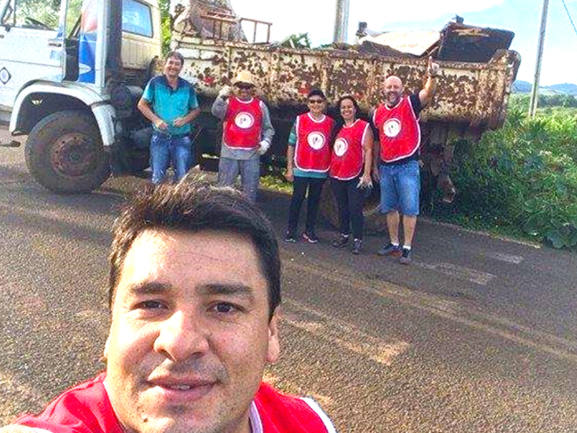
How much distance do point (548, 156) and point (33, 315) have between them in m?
9.00

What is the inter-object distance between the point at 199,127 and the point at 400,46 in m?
2.85

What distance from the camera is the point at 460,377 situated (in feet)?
10.9

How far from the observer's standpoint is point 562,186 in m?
8.02

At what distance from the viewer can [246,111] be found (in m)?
5.74

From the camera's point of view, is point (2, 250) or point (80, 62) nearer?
point (2, 250)

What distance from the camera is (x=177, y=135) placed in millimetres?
6010

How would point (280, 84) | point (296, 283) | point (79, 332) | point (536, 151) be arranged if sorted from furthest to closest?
1. point (536, 151)
2. point (280, 84)
3. point (296, 283)
4. point (79, 332)

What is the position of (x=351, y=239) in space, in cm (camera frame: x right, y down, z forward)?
(69, 25, 624)

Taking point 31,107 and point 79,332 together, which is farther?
point 31,107

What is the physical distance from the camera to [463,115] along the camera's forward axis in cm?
579

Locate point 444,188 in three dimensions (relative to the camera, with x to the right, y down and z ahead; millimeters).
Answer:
(1934, -348, 7070)

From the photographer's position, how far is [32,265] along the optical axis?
4638 mm

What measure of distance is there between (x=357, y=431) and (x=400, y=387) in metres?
0.53

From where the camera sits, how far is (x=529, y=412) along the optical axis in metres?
3.03

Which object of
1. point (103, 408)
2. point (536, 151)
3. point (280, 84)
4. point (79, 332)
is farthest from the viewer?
point (536, 151)

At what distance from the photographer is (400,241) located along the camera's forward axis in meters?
6.40

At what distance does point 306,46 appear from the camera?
7.36m

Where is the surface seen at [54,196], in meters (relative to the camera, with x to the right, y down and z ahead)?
(-2.75, -0.23, 6.81)

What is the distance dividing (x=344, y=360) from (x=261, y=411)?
7.14 feet

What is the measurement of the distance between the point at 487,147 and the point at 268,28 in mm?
3638

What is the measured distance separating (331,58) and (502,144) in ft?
13.3
